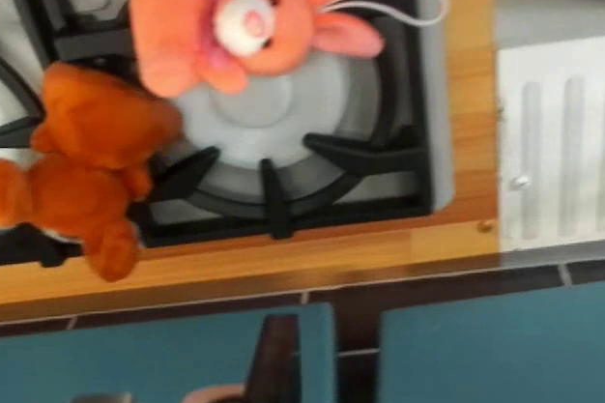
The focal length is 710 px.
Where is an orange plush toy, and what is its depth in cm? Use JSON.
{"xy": [90, 154], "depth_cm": 27.6}
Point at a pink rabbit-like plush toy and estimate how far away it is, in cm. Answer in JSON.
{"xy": [253, 18], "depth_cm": 22.8}
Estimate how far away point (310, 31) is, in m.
0.240
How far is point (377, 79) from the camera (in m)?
0.276
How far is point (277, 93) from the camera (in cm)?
28.4
